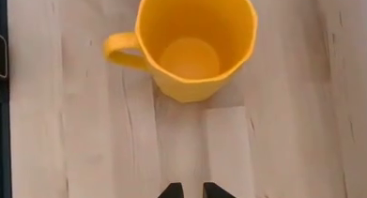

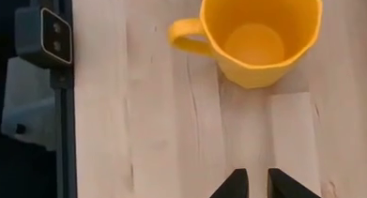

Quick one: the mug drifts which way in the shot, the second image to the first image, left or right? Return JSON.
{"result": "left"}
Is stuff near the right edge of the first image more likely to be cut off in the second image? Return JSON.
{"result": "yes"}
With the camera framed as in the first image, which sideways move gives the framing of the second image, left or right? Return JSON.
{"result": "left"}
